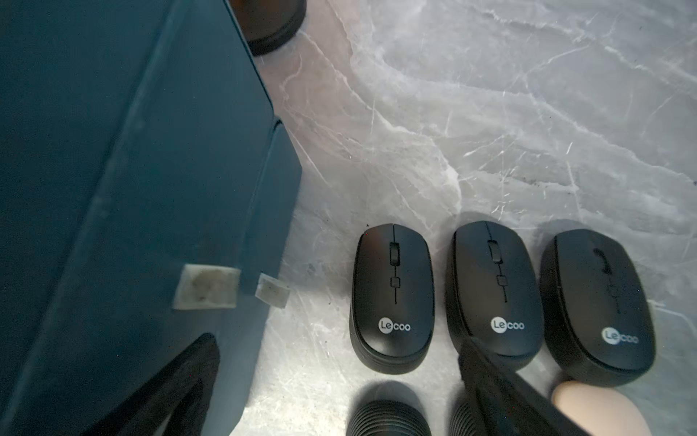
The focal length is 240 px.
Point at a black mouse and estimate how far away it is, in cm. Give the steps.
Position in the image: (390, 320)
Edge pixels: (352, 295), (434, 302)
Size in pixels = √((434 − 352)² + (302 − 295)²) = 82 px
True size ≈ 5.7 cm
Depth = focal length × true size / size in pixels = 240 × 5.7 / 82 = 16.7 cm
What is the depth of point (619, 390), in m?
0.17
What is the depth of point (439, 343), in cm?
18.8
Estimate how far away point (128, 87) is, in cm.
6.1
